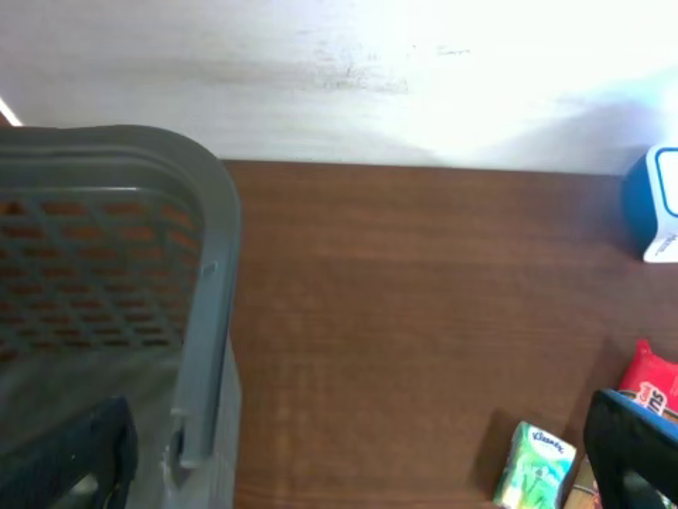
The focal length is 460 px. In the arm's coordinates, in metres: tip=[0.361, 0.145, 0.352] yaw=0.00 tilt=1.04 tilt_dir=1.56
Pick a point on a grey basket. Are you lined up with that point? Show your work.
Grey basket: pixel (74, 221)
Where the gripper would land if lowered vertically: below the picture
Offset right in the picture ≈ -0.174 m
Offset up in the picture ≈ 0.147 m
Picture right, in the arm's axes = (cos(yaw), sin(yaw)) = (cos(0.00), sin(0.00)) = (1.000, 0.000)
Picture up, in the arm's axes = (-sin(yaw), cos(yaw)) = (0.000, 1.000)
Move = offset right × picture right + offset up × picture up = -0.174 × (1.000, 0.000) + 0.147 × (0.000, 1.000) = (-0.174, 0.147) m
New position = tip + move = (0.361, 0.145) + (-0.174, 0.147) = (0.187, 0.292) m
Distance to move = √((-0.174)² + 0.147²) = 0.228 m
Lined up (within 0.02 m)? 0.228 ≥ 0.02, so no
